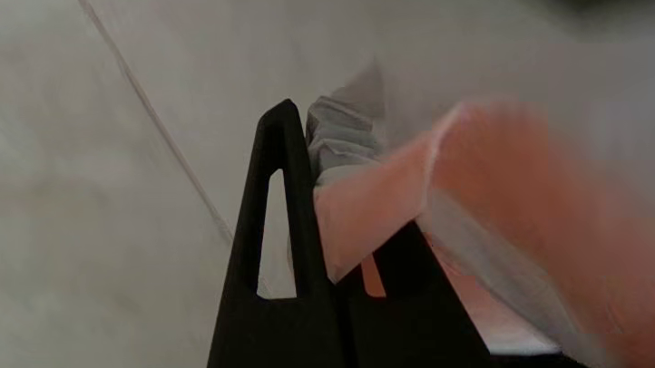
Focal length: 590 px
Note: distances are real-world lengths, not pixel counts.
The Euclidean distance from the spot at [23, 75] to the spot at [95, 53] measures 4.3 cm.
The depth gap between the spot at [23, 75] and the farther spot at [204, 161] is 6.0 cm.
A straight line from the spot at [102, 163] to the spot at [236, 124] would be 8.6 cm long.
